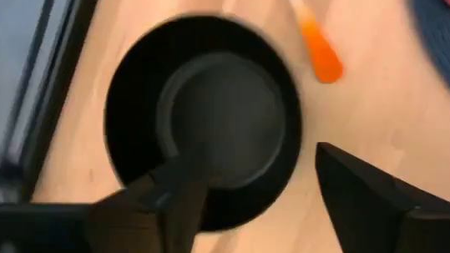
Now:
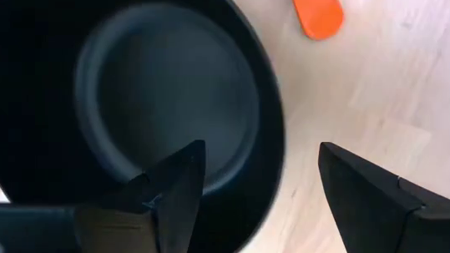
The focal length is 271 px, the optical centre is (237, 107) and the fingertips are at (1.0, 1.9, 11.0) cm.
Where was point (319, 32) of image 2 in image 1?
[326, 78]
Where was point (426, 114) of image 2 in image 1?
[400, 138]
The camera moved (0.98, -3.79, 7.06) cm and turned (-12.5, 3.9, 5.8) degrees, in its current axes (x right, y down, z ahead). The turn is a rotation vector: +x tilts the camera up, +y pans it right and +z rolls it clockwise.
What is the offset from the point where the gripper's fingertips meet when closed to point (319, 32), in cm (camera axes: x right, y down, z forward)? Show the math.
Same point in image 1: (326, 78)
Lens distortion: small
Without the rotation = (326, 78) rotated by (12.5, -3.9, -5.8) degrees = (303, 9)
Shift in y = 9 - 32 = -23 px
Pixels from centre = 9 - 107 = -98 px
Depth = (focal length · move down - pixels from centre · move ahead) / shift = (271 · (-3.79) - (-98) · 7.06) / (-23) = (-1027.09 - (-691.88)) / (-23) = -335.21 / (-23) = 14.6 cm
Right of the camera = (x - centre x) · depth / focal length = (319 - 237) · 14.6 / 271 = 4.4 cm
Down from the camera = (y - centre y) · depth / focal length = (32 - 107) · 14.6 / 271 = -4.0 cm
Offset = (right, down, depth) - fingertips = (4.4, -4.0, 14.6) - (1.0, 1.9, 11.0) = (3.4, -5.9, 3.6) cm
Would the fingertips close on that exact spot? no
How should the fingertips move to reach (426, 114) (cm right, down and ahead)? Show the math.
Same point in image 1: (400, 138)
Lens distortion: small
Without the rotation = (400, 138) rotated by (12.5, -3.9, -5.8) degrees = (376, 63)
Shift in y = 63 - 114 = -51 px
Pixels from centre = 63 - 107 = -44 px
Depth = (focal length · move down - pixels from centre · move ahead) / shift = (271 · (-3.79) - (-44) · 7.06) / (-51) = (-1027.09 - (-310.64)) / (-51) = -716.45 / (-51) = 14.0 cm
Right of the camera = (x - centre x) · depth / focal length = (426 - 237) · 14.0 / 271 = 9.8 cm
Down from the camera = (y - centre y) · depth / focal length = (114 - 107) · 14.0 / 271 = 0.4 cm
Offset = (right, down, depth) - fingertips = (9.8, 0.4, 14.0) - (1.0, 1.9, 11.0) = (8.8, -1.5, 3.0) cm
Would the fingertips close on that exact spot? no
